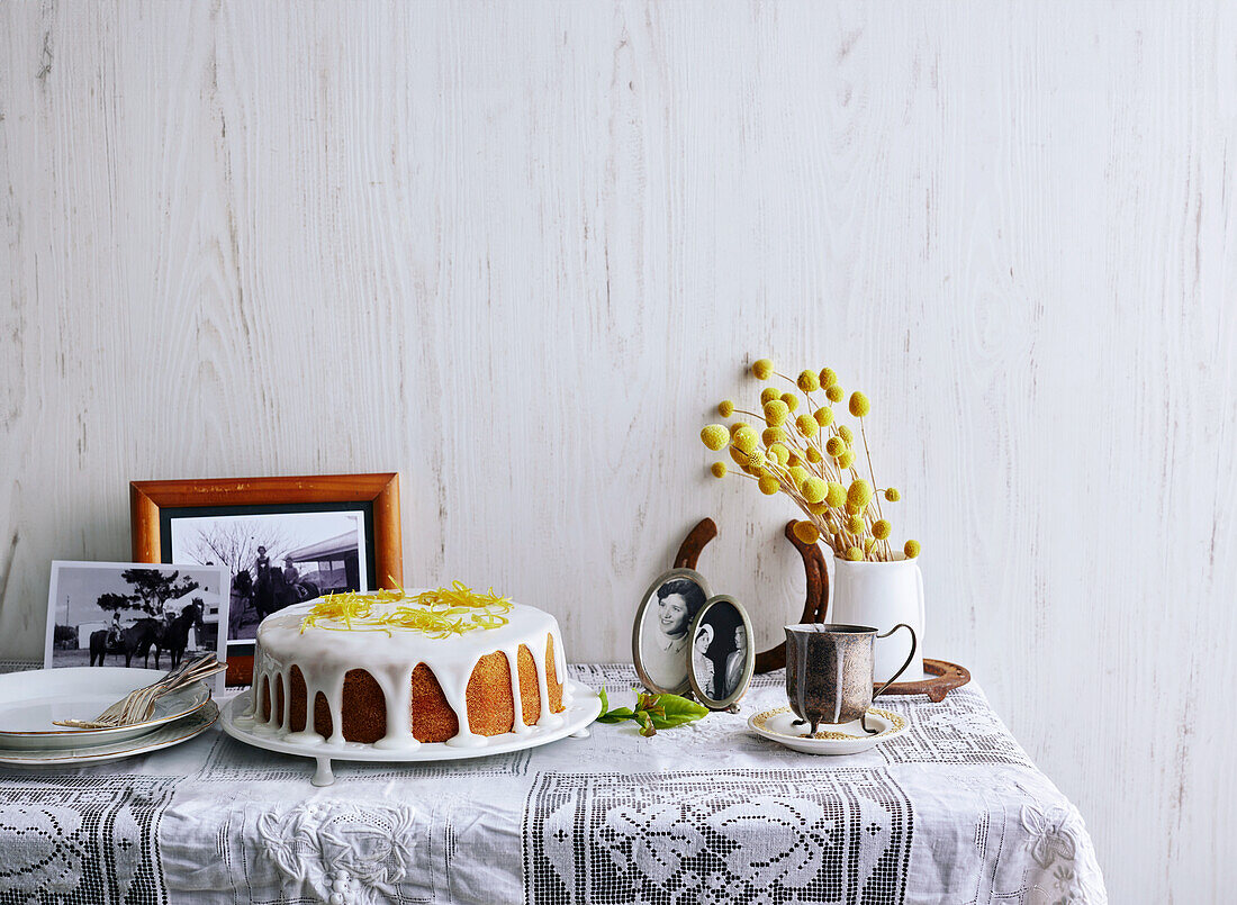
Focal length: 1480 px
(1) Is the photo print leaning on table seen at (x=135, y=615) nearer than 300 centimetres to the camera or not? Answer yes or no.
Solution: yes
